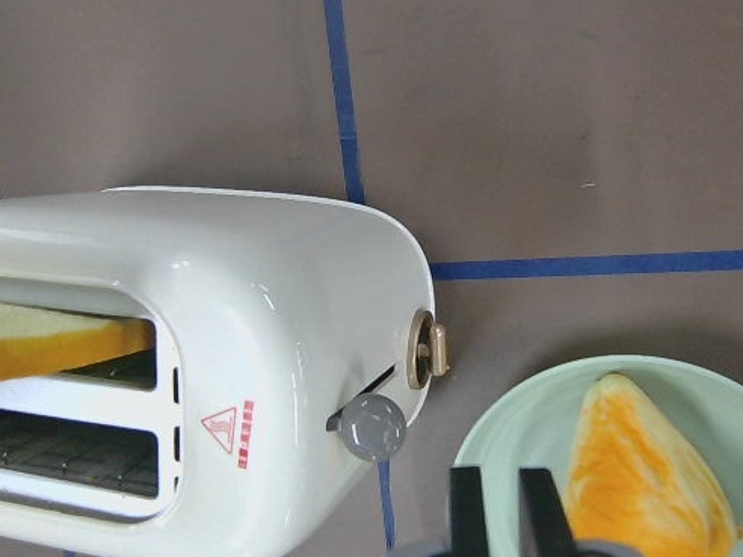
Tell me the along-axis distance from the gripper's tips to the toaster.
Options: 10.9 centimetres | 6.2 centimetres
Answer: 10.9 centimetres
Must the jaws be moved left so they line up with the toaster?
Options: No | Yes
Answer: Yes
